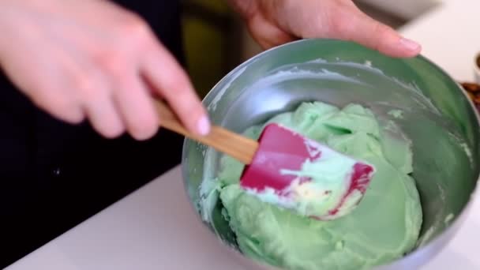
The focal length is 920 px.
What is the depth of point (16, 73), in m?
0.681
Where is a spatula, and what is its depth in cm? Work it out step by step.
Position in the image: (287, 168)
Edges: (158, 113), (361, 196)
Size in pixels = sqrt((361 - 158)^2 + (196 - 113)^2) = 219 px
Real size: about 18.7 cm
Depth = focal length * real size / size in pixels = 920 * 18.7 / 219 = 78.6 cm
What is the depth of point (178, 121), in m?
0.715
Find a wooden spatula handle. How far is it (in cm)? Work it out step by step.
Position in the image: (212, 138)
Edges: (157, 111), (253, 154)
Size in pixels = sqrt((253 - 157)^2 + (154 - 111)^2) = 105 px
Real size: about 8.6 cm
Depth = focal length * real size / size in pixels = 920 * 8.6 / 105 = 75.4 cm
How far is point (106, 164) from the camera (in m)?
1.010
